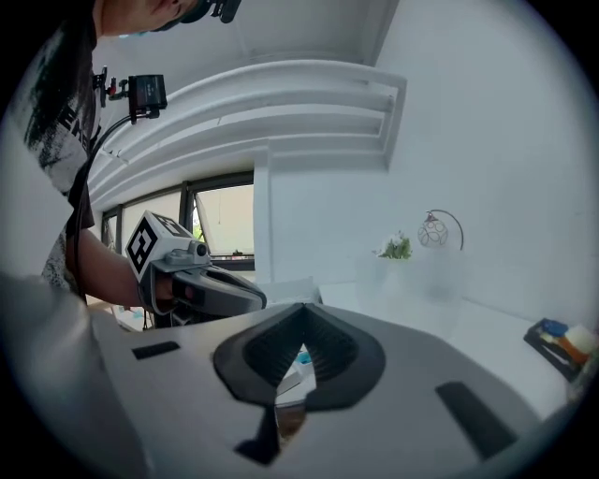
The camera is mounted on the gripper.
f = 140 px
Input: What is the distance between point (351, 122) and point (368, 301), measured point to point? Report lengths in inches. Return JSON.
Output: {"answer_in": 50.3}
Input: What is the distance between point (315, 294) and point (213, 182), measured point to point? Report lengths in inches. Return JSON.
Output: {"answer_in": 54.2}
Input: What is the distance between point (350, 216) and point (228, 169), measured point to point? Report lengths in inches. Return JSON.
Output: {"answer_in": 45.6}
Input: For this image, determine the depth of point (368, 301). Report lengths in inches. Return JSON.
Output: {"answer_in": 21.0}
Input: Estimate how far from the lens point (351, 122) is. Report lengths in inches. Return JSON.
Output: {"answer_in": 36.4}
Input: Let me know whether point (228, 169) is farther from the camera than 90 inches. Return JSON.
Output: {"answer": false}
